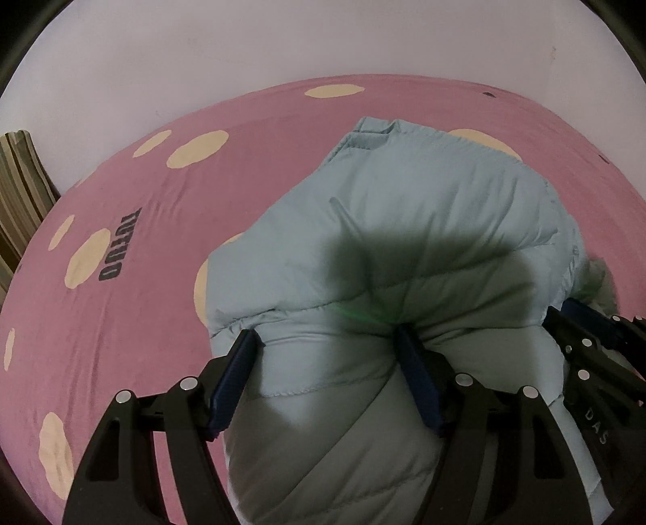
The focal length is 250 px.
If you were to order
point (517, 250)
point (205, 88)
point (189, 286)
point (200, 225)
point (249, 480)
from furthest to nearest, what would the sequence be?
point (205, 88)
point (200, 225)
point (189, 286)
point (517, 250)
point (249, 480)

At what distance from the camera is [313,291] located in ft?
0.322

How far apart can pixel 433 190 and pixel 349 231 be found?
0.131ft

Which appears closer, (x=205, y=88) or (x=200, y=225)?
(x=200, y=225)

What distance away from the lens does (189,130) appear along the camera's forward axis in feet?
1.201

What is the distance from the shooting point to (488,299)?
9.6 centimetres

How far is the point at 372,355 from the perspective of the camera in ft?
0.324

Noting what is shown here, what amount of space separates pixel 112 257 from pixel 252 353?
9.28 inches

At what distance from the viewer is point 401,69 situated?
1.430 feet

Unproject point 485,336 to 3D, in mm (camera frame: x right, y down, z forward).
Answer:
(76, 30, 98)

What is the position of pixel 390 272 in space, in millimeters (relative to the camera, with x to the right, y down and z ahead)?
(26, 0, 99)

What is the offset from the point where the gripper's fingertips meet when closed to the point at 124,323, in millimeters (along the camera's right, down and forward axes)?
(-165, 7, 22)

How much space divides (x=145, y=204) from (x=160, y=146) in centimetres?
21.2

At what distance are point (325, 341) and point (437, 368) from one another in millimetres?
45

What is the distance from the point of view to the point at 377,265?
98 mm

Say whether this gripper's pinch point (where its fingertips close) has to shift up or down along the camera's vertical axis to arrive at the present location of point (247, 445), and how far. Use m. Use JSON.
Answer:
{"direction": "down", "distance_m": 0.035}

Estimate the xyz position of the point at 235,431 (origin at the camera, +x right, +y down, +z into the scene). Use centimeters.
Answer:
(-3.9, 6.8, 8.6)

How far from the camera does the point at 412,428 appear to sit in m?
0.077

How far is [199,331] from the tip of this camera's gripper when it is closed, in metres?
0.083

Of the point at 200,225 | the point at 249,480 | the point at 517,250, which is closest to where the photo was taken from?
the point at 249,480

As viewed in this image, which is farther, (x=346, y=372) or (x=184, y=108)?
(x=184, y=108)

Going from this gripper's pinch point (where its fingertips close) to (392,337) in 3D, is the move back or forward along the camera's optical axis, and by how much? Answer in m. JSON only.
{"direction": "back", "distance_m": 0.023}

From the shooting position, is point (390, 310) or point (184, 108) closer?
point (390, 310)

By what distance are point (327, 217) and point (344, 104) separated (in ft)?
1.055

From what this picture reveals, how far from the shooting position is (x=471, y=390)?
6.4 cm

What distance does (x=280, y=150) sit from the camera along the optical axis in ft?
0.828

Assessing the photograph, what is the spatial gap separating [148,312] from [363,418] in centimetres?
17.0
